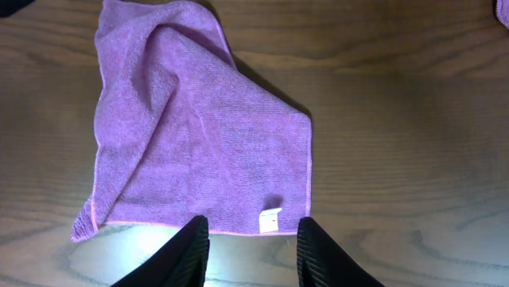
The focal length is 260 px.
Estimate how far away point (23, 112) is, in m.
0.29
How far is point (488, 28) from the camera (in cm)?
29.8
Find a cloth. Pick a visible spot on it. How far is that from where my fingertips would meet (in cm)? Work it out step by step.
Where the fingertips would meet: pixel (251, 237), depth ≈ 9.5 cm
Cloth: pixel (200, 135), depth ≈ 28.5 cm
Ahead = object depth - fingertip depth = 28.5 - 9.5 = 19.0 cm
Right of the fingertips ≈ -5.7 cm
Down from the fingertips ≈ -4.2 cm
Straight-line distance = √(ahead² + right² + down²) = √(19.0² + (-5.7)² + (-4.2)²) = 20.3 cm
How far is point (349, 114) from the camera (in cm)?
29.5
